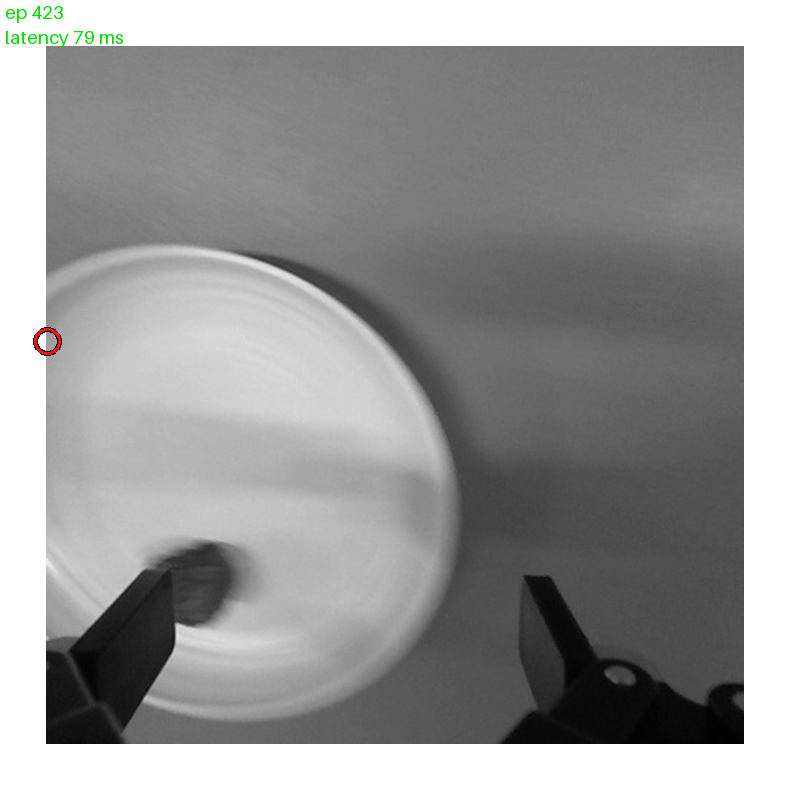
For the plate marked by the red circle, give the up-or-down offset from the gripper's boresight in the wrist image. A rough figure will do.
In the wrist camera image, the vertical offset of the plate marked by the red circle from the gripper's pointing line is 3 in up.
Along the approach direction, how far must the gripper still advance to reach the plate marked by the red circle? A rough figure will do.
The forward distance from the fingertips along the gripper's axis to the plate marked by the red circle is 3 in.
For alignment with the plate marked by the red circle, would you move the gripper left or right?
With the gripper as reference, the plate marked by the red circle sits to the left.
